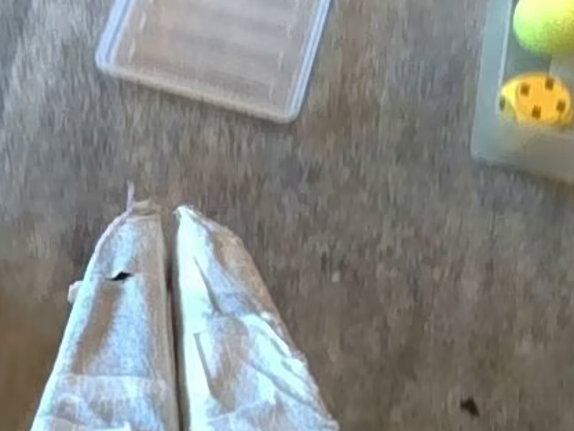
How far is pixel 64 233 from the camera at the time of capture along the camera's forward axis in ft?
2.37

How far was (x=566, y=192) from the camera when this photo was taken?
0.83 m

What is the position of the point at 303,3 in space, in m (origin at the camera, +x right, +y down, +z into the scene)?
(0.009, -0.195, 0.863)

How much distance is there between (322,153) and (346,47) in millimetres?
113

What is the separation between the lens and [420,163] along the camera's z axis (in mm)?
816

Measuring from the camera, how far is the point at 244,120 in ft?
2.63

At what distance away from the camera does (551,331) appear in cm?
77.3

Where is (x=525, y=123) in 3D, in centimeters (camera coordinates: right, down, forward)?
(18.3, -7.2, 78.6)

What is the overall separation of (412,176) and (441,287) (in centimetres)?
10.1

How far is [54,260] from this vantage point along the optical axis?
2.331 ft

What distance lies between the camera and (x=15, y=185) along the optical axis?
73.2 centimetres

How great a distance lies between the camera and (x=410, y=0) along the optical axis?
0.89m

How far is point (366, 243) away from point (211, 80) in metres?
0.20

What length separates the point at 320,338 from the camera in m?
0.73

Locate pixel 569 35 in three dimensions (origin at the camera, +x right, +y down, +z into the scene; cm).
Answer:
(23.0, -15.1, 84.6)
